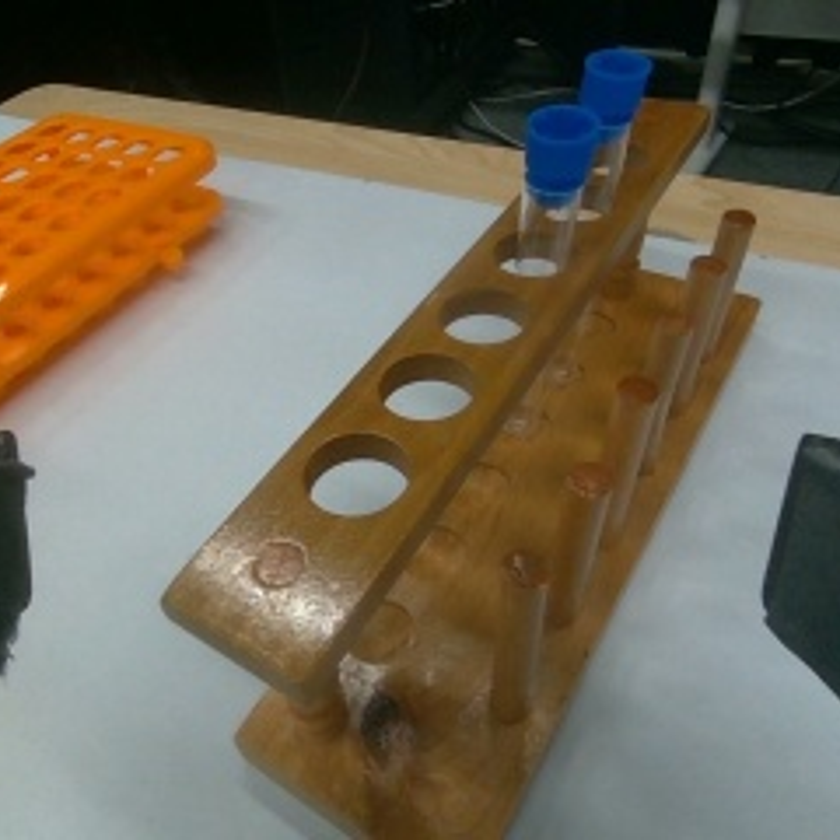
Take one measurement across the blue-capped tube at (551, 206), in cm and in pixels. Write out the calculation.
Physical size: about 4.1 cm
Edges: (543, 274), (565, 107)
Size in pixels = sqrt((565 - 543)^2 + (274 - 107)^2) = 168 px
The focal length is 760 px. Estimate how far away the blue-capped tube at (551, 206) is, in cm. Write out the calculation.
Distance from the camera = focal length * physical size / size in pixels = 760 * 4.1 / 168 = 18.5 cm
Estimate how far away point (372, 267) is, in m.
0.363
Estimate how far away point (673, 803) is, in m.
0.184
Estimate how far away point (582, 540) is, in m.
0.174
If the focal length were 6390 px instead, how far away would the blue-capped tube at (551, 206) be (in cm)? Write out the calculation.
Distance from the camera = focal length * physical size / size in pixels = 6390 * 4.1 / 168 = 155.9 cm
